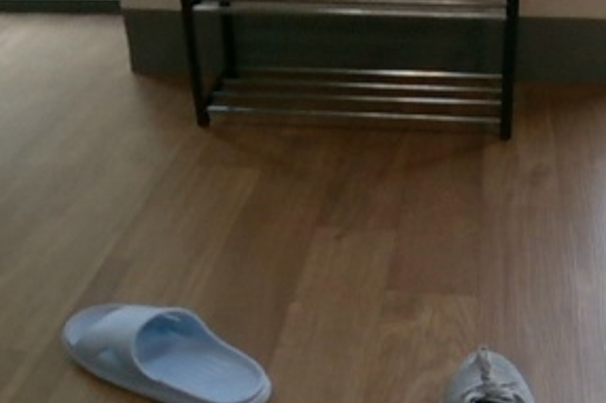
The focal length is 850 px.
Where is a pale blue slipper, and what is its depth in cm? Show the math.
Position in the image: (159, 353)
Endpoints: (153, 397), (186, 310)
Span in pixels = √((186 − 153)² + (397 − 310)²) = 93 px
Physical span ≈ 9.3 cm
Depth = focal length × physical span ÷ span in pixels = 850 × 9.3 ÷ 93 = 85.0 cm
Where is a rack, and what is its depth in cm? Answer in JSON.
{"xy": [471, 94], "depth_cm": 145.3}
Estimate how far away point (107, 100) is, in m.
1.45
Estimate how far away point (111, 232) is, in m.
1.09
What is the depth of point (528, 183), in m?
1.20
